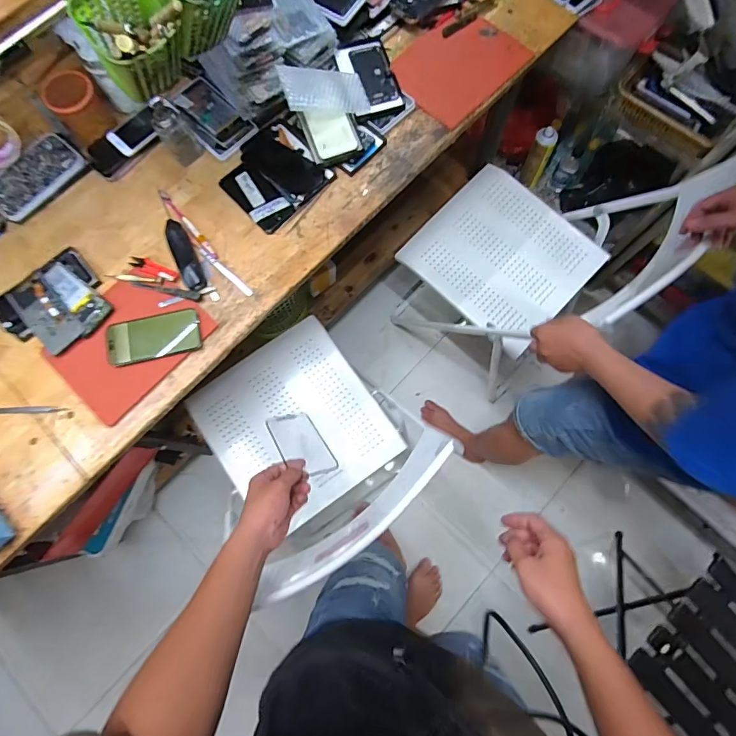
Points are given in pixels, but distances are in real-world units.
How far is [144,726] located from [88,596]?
129.1cm

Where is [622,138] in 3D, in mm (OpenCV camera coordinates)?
(741, -668, 1256)

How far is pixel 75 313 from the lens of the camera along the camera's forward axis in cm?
75.0

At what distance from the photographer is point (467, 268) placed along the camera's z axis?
1079 millimetres

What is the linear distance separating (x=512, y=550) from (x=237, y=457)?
2.238 feet

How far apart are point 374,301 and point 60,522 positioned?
1.027m

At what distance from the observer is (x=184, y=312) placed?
758 mm

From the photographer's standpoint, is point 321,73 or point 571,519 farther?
point 571,519

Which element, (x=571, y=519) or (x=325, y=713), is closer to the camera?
(x=325, y=713)

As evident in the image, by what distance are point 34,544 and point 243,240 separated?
750 millimetres

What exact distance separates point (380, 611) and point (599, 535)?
3.137 ft

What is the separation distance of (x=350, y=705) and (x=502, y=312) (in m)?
0.896

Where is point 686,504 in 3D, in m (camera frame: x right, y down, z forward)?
(0.894, 0.384, 1.212)

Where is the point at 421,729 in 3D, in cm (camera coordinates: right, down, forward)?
(3.6, 24.3, 29.0)

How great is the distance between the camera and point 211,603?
0.460m

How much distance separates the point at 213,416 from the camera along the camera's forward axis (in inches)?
39.34

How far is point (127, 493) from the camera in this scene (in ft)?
3.435

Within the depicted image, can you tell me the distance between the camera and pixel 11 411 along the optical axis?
2.388ft

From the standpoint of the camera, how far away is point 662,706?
0.830 metres

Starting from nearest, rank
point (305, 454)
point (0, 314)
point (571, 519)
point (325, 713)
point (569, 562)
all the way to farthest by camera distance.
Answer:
point (325, 713)
point (569, 562)
point (305, 454)
point (0, 314)
point (571, 519)

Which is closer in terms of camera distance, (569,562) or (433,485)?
(569,562)

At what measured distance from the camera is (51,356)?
74.6 centimetres

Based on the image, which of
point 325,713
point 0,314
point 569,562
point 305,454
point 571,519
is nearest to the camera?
point 325,713
